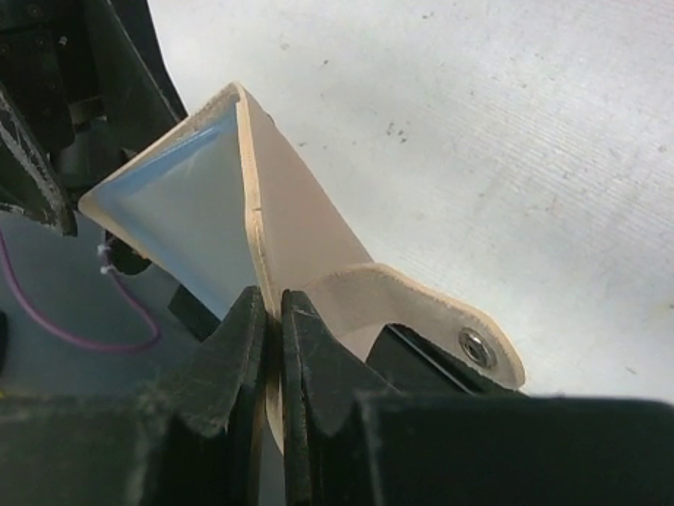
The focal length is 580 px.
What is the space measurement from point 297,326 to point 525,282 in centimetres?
35.7

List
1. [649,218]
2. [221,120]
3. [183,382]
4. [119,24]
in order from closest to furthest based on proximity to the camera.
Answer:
[183,382] → [221,120] → [119,24] → [649,218]

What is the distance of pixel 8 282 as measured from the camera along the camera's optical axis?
0.732 metres

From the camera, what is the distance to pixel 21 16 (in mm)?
191

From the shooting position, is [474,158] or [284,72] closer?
[474,158]

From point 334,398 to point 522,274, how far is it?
0.384 meters

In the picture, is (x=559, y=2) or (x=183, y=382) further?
(x=559, y=2)

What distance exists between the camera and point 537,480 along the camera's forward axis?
1.29 inches

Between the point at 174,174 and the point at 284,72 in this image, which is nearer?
the point at 174,174

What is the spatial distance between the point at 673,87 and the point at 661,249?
0.111m

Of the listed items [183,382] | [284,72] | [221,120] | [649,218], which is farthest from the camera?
[284,72]

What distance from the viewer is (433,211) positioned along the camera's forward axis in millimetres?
473

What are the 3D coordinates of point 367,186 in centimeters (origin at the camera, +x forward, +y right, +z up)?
(50.3, 2.6, 5.8)

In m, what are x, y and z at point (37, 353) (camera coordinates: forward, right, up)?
(0.691, -0.373, -0.125)

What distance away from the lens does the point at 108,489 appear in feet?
0.100

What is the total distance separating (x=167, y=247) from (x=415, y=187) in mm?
326

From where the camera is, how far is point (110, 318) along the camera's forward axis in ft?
2.083

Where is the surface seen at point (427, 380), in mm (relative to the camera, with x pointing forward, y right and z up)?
(465, 70, -100)

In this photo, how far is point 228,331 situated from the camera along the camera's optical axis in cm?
10.7

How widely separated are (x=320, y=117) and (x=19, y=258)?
46.9 cm

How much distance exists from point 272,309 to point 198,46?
55.6 cm

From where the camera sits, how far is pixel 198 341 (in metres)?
0.574

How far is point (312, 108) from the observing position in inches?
21.11
